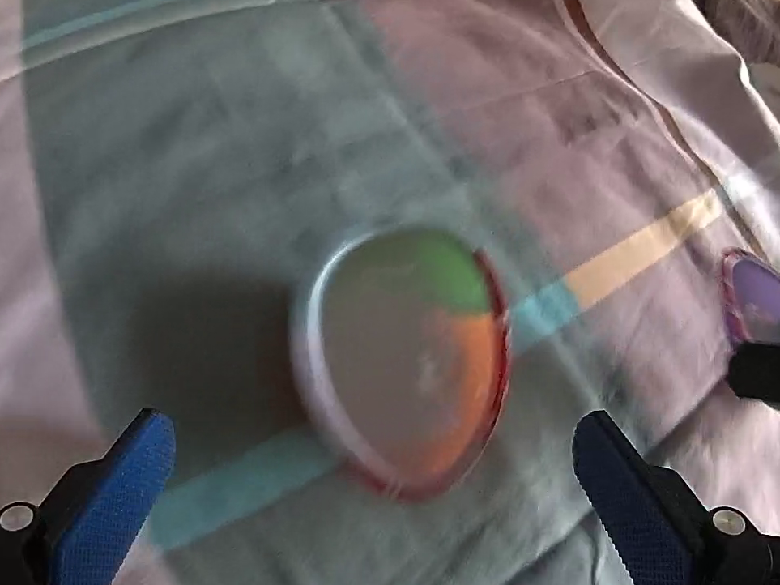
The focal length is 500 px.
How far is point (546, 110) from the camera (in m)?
0.214
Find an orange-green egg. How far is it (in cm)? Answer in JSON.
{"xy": [406, 357], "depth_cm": 12.6}
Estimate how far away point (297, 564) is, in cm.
11.2
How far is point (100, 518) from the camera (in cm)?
7.3
